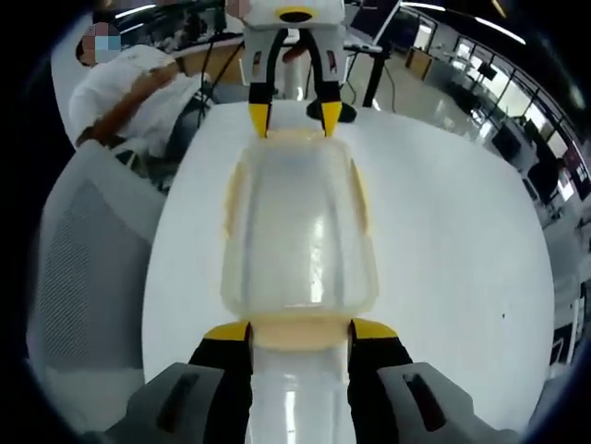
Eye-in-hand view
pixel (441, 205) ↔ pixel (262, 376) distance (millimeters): 368
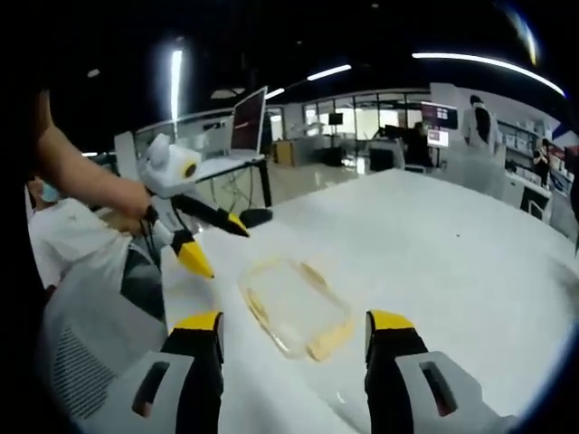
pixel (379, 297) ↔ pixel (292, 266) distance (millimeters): 163
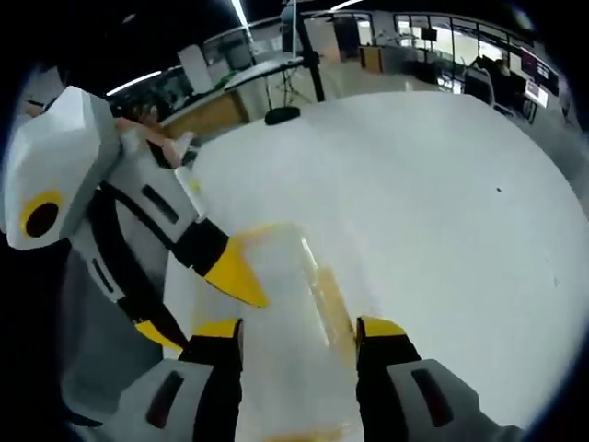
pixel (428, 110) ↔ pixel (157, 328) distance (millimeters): 700
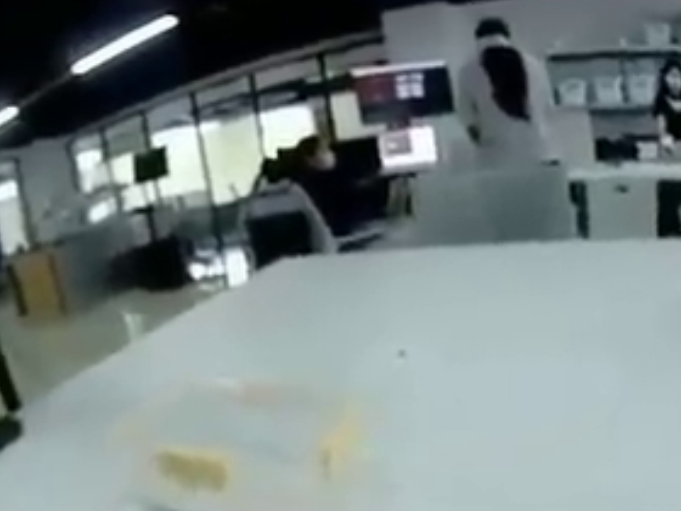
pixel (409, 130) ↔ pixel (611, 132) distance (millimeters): 2598
